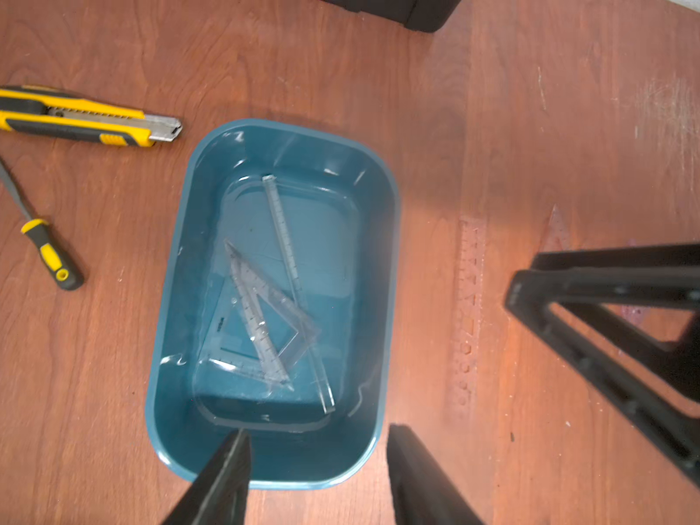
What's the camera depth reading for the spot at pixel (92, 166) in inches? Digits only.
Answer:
9.7
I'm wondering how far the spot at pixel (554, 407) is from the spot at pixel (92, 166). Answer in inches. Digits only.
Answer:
20.2
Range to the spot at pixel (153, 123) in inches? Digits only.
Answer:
9.8
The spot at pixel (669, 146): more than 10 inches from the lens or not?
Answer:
Yes.
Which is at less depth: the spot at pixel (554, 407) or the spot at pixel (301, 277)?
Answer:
spot at pixel (301, 277)
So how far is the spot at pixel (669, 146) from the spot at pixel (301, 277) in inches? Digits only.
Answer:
19.8
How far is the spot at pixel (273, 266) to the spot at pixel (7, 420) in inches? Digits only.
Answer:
9.6
